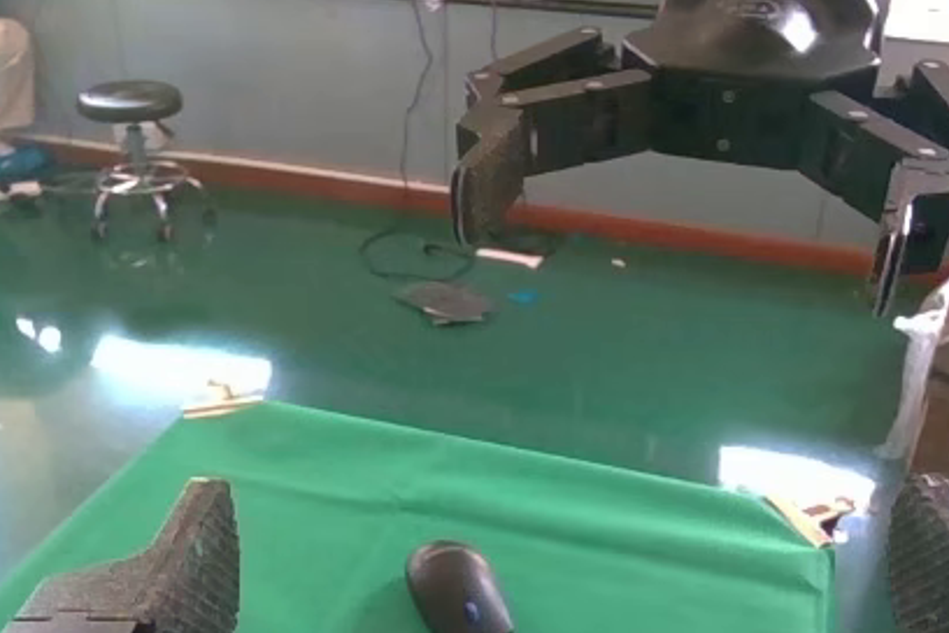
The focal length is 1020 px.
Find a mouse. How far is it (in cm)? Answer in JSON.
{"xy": [459, 596], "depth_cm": 71.6}
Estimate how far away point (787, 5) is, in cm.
34.9
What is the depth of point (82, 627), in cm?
11.7
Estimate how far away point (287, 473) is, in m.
0.88
